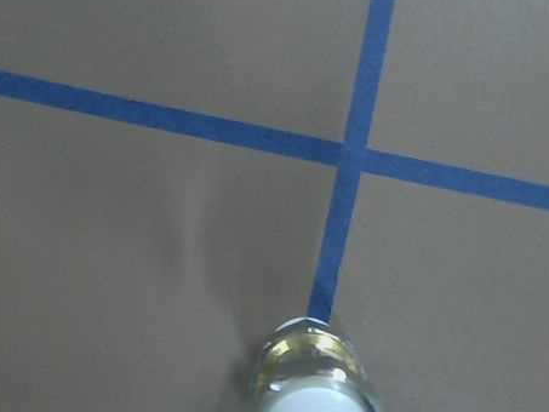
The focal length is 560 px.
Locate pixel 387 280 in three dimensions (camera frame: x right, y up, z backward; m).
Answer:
(0.048, -0.031, -0.238)

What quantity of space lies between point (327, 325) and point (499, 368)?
75mm

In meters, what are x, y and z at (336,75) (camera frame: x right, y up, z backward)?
(0.026, 0.054, -0.233)

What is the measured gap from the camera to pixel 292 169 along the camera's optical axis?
23.6 cm

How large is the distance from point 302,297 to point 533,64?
5.41 inches

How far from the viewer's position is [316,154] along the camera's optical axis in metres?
0.23

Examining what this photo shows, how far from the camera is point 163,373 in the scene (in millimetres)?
242

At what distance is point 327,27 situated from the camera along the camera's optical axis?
0.759ft

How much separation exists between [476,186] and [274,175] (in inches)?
3.35

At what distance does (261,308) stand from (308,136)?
0.247ft

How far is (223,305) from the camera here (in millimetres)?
240

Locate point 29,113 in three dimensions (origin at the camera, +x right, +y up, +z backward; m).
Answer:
(-0.103, 0.039, -0.236)

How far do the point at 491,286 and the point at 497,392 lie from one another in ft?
0.15

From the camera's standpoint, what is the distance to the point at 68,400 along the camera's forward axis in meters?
0.24

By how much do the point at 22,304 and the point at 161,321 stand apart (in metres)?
0.06

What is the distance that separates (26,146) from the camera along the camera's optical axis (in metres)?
0.24

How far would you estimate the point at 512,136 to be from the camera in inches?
9.18

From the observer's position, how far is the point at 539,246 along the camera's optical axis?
23.6cm
